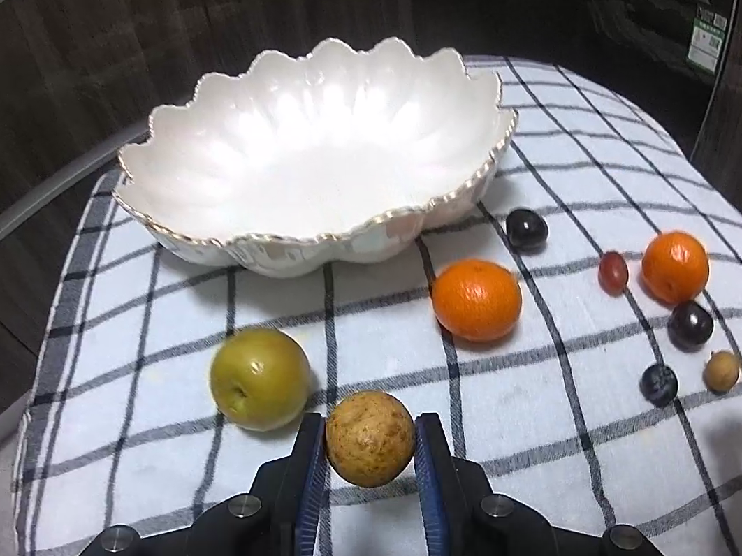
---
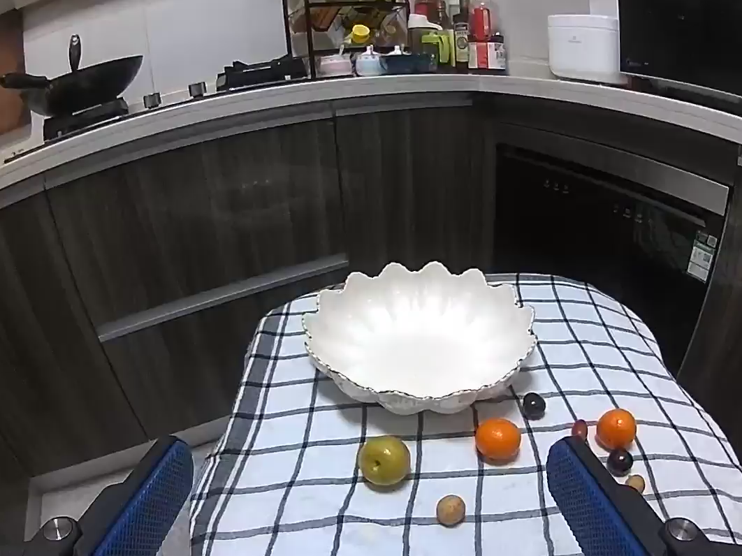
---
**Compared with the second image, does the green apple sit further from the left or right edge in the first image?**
right

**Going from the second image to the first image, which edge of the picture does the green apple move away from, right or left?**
right

